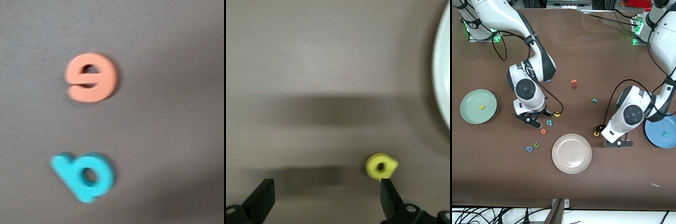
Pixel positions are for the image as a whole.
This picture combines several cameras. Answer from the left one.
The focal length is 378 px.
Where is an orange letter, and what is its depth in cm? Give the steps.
Pixel: (91, 78)
Opposite edges: (65, 78), (118, 78)
Apparent size = 118 - 65 = 53 px
True size ≈ 2.8 cm
Distance = focal length × true size / apparent size = 378 × 2.8 / 53 = 20.0 cm
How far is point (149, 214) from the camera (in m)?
0.222
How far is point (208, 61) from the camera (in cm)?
20.3
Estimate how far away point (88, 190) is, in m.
0.211
